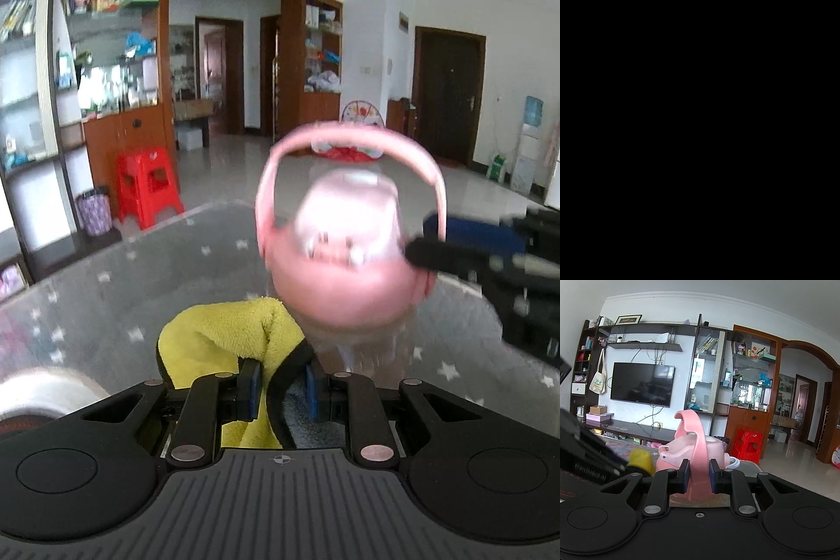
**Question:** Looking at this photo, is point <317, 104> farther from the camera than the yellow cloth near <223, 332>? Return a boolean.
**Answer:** True

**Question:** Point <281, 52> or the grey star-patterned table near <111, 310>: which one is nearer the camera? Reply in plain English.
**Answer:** The grey star-patterned table near <111, 310>, by the look of it.

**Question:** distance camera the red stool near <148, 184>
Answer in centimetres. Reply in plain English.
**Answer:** Roughly 198 cm from the viewpoint.

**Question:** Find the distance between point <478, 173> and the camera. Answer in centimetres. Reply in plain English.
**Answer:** It's about 373 cm away.

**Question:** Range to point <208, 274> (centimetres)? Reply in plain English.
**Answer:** 46 cm or so.

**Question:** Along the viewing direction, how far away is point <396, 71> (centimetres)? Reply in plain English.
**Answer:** Roughly 340 cm.

